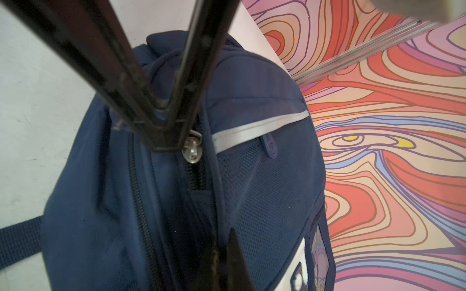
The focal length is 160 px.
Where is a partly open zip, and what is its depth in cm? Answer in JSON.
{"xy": [195, 178], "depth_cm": 8.8}
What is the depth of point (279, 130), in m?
0.160
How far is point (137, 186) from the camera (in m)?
0.087
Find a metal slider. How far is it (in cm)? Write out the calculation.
Location: (192, 151)
Edge pixels: (188, 162), (199, 133)
Apparent size = √((199 - 188)² + (162 - 133)²) = 31 px
Real size ≈ 1.6 cm
Distance from the camera = focal length × real size / apparent size = 160 × 1.6 / 31 = 8.3 cm
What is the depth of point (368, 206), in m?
0.396
